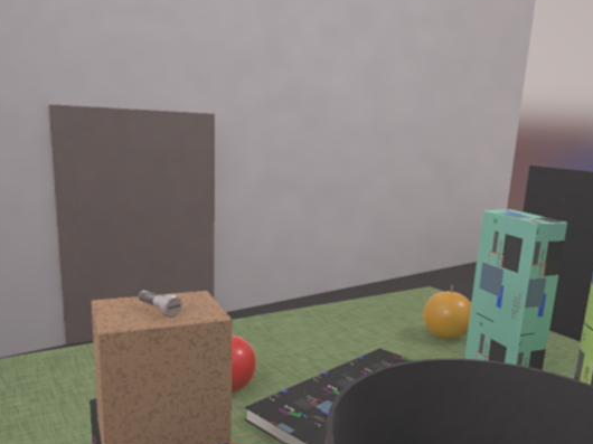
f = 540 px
> How far into the scene is the bolt at column 165, row 303, counting from the camera (cm)?
approx. 26.8 cm
> Compute the depth of the box at column 515, row 287 in camera coordinates. In cm, please.
approx. 55.3 cm
> Which is at a greater distance from the camera, pixel column 297, row 432 or pixel column 570, row 419?
pixel column 297, row 432
> Next: pixel column 403, row 424 or pixel column 146, row 374, which is closer to the camera?
pixel column 146, row 374
> How far off is pixel column 515, row 399 from whoever took this picture (cm)?
approx. 36.6 cm
